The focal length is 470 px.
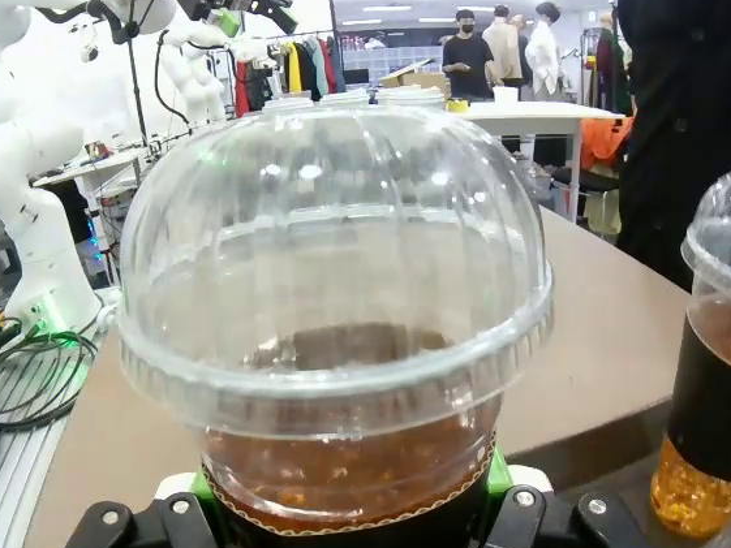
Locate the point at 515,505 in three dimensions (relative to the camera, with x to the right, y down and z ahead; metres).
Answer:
(0.033, 0.050, 0.091)

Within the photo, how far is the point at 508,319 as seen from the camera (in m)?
0.085

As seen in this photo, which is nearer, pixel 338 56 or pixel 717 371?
pixel 717 371

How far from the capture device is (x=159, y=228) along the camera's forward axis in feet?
0.275

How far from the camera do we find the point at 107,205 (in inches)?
93.09

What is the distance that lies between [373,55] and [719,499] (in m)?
5.717

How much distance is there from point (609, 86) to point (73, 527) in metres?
5.047

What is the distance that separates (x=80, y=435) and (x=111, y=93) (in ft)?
8.248

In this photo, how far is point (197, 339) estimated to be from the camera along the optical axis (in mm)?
80

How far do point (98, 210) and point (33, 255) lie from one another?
1852 mm

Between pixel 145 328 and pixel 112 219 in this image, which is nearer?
pixel 145 328

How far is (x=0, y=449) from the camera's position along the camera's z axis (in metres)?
0.464

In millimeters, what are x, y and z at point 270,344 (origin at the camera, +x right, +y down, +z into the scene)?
(-17, 12, 81)

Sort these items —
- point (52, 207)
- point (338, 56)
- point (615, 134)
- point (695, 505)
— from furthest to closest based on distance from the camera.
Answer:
point (338, 56)
point (615, 134)
point (52, 207)
point (695, 505)

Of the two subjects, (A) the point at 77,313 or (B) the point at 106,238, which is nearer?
(A) the point at 77,313

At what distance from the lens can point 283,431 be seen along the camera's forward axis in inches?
3.00

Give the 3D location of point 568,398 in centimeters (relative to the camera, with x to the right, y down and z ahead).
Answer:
(14.3, 8.6, 30.2)

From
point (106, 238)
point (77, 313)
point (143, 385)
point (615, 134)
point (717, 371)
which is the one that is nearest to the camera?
point (143, 385)

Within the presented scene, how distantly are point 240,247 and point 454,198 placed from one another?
0.130 feet

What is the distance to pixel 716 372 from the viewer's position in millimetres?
147

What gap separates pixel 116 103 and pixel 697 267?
2738mm

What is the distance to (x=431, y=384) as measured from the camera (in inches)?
3.05

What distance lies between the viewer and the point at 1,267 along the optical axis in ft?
9.658
